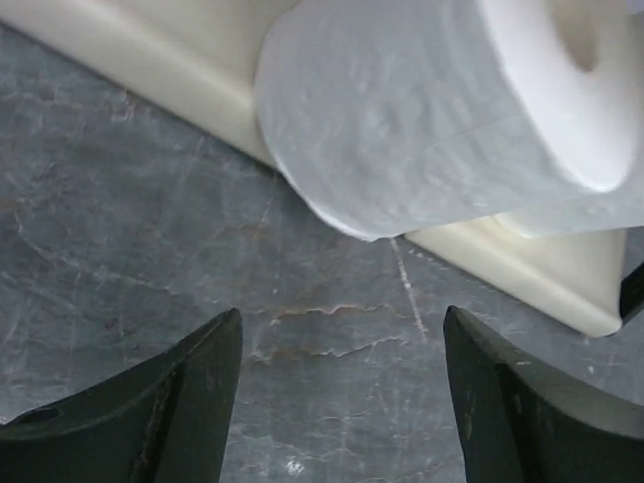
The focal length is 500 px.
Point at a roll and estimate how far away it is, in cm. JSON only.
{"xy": [436, 89], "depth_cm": 13.9}
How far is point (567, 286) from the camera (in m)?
0.35
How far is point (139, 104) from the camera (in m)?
0.20
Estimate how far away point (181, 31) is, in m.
0.18
